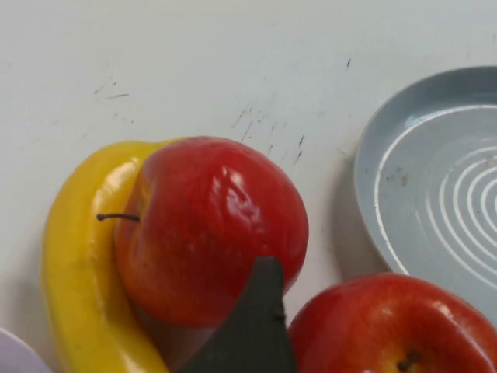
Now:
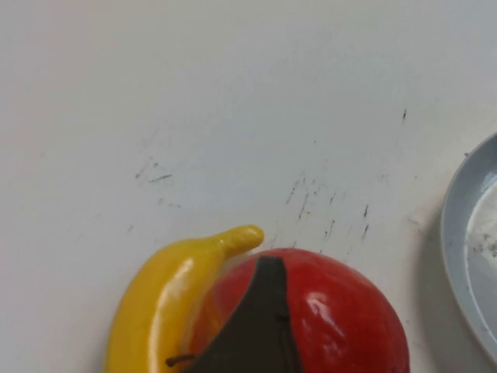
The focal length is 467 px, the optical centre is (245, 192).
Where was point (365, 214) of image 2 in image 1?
[300, 143]
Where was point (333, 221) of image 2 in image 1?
[271, 146]
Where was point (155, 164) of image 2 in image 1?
[114, 83]
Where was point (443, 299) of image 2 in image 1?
[354, 216]
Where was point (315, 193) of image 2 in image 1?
[259, 121]
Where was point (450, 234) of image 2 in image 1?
[367, 162]
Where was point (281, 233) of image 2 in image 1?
hidden
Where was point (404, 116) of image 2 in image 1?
[348, 64]
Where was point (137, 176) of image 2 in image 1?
[95, 92]
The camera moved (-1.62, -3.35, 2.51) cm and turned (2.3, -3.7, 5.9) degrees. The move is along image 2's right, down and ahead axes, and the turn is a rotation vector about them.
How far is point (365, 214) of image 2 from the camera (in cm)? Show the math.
In image 1: (300, 143)
Lens distortion: small
With the camera's turn undone = (300, 143) rotated by (-2.3, 3.7, -5.9) degrees = (326, 155)
Parallax in y = 155 - 214 = -59 px
Pixels from centre = 155 - 192 = -37 px
Depth = (focal length * move down - pixels from centre * move ahead) / parallax = (467 * (-3.35) - (-37) * 2.51) / (-59) = (-1564.45 - (-92.87)) / (-59) = -1471.58 / (-59) = 24.9 cm
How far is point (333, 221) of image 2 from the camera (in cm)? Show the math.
In image 1: (271, 146)
Lens distortion: small
With the camera's turn undone = (271, 146) rotated by (-2.3, 3.7, -5.9) degrees = (297, 161)
Parallax in y = 161 - 221 = -60 px
Pixels from centre = 161 - 192 = -31 px
Depth = (focal length * move down - pixels from centre * move ahead) / parallax = (467 * (-3.35) - (-31) * 2.51) / (-60) = (-1564.45 - (-77.81)) / (-60) = -1486.64 / (-60) = 24.8 cm
